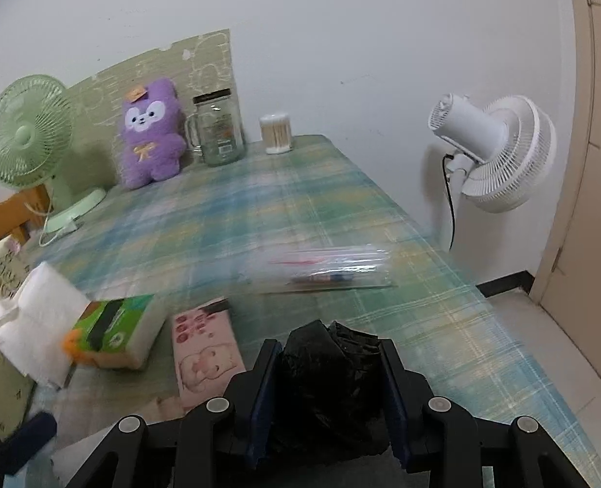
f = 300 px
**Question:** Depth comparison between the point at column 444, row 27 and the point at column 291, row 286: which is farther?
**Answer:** point at column 444, row 27

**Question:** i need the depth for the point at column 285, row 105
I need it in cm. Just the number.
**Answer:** 60.8

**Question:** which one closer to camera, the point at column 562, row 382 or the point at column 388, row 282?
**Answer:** point at column 388, row 282

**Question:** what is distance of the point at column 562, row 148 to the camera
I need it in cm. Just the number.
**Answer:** 72.4

